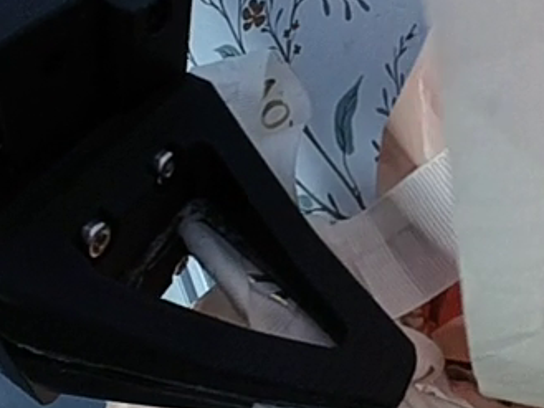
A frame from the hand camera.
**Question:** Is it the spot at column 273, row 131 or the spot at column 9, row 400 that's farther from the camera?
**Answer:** spot at column 9, row 400

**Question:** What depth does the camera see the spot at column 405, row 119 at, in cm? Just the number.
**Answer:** 11.8

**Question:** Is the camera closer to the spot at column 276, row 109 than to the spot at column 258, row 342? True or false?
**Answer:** False

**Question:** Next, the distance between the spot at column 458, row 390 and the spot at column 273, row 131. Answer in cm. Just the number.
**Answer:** 8.2

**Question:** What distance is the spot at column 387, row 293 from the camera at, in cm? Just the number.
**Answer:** 12.1

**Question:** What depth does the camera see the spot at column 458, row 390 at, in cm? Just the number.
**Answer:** 11.3

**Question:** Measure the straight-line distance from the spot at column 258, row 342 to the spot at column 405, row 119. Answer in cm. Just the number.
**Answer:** 5.7

